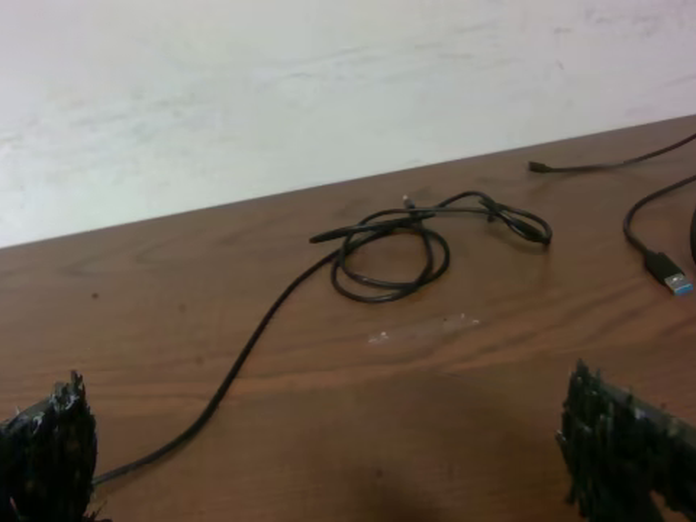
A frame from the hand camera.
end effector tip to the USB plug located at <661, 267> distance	36.8 centimetres
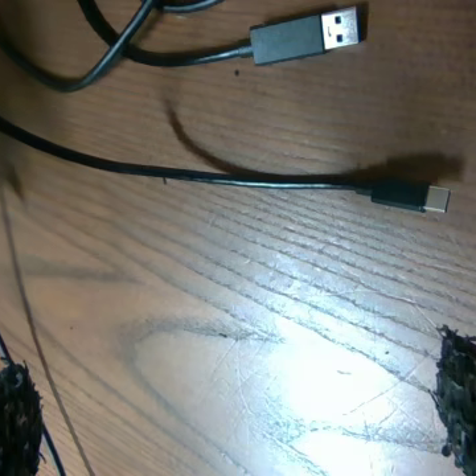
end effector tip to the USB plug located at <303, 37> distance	12.9 centimetres
